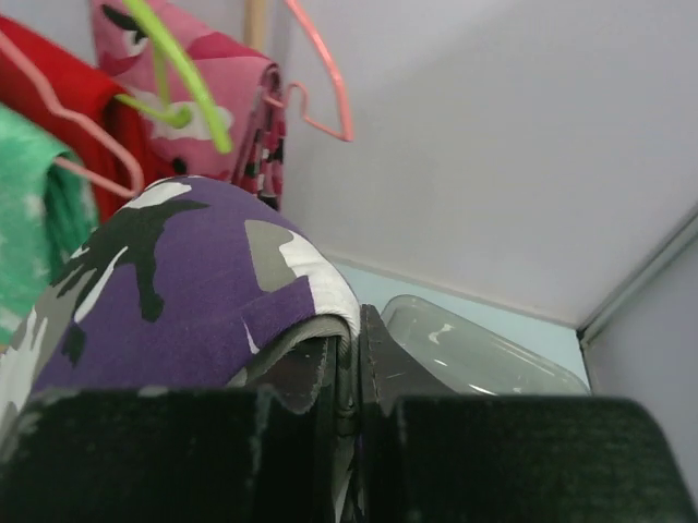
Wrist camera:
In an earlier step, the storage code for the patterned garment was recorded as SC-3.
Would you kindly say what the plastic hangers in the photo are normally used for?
They are normally used for hanging up clothes.
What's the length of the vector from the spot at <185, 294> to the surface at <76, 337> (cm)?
6.2cm
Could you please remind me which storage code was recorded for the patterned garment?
The storage code recorded for the patterned garment was SC-3.
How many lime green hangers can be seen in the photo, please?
There is one lime green hanger in view.
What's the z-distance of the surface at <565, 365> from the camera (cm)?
75.6cm
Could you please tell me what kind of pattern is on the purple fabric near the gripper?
The purple fabric has a camouflage-style pattern with white, grey and dark patches.
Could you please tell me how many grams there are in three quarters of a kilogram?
There are 750 grams in three quarters of a kilogram.
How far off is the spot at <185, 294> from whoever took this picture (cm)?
13.9cm
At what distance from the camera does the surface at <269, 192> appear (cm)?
50.6cm
